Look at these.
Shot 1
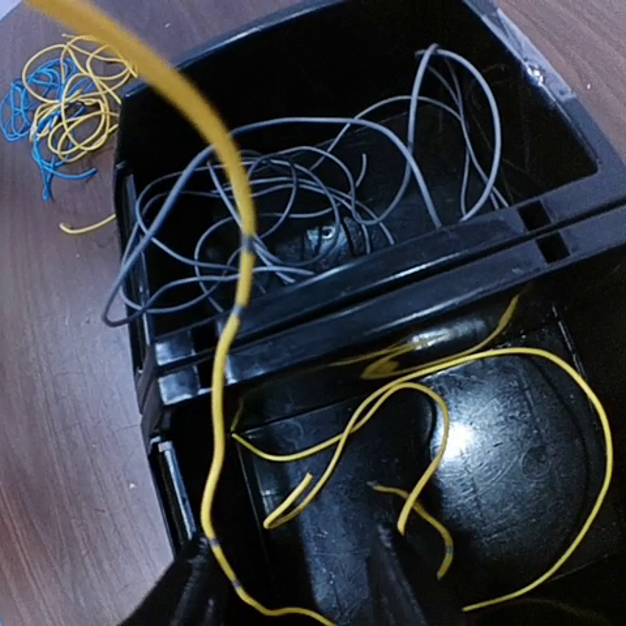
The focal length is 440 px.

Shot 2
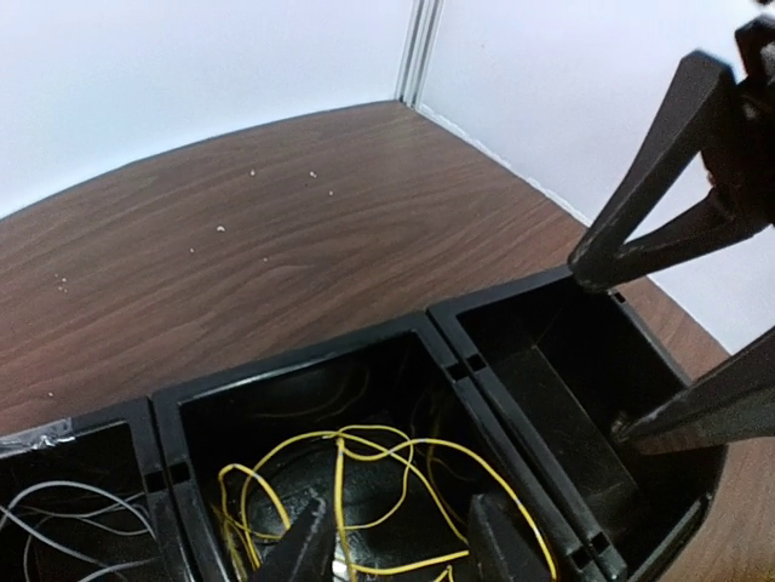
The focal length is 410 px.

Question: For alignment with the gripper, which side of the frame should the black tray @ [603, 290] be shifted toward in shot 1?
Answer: left

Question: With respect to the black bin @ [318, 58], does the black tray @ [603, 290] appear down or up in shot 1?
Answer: down

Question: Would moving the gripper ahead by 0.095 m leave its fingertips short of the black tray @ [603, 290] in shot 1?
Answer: no

